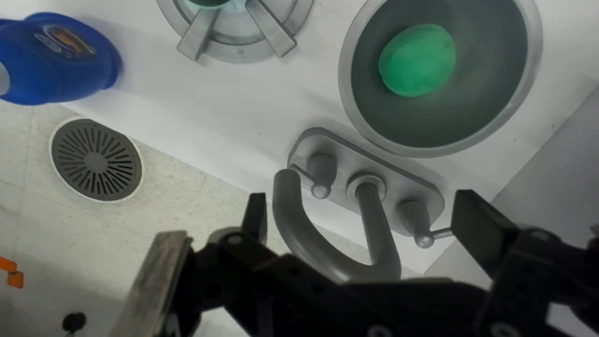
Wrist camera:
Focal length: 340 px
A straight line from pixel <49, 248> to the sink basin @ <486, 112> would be one hundred thirty-eight centimetres long.
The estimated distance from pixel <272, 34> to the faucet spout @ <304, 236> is eighteen centimetres.
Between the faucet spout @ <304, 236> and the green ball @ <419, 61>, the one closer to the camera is the faucet spout.
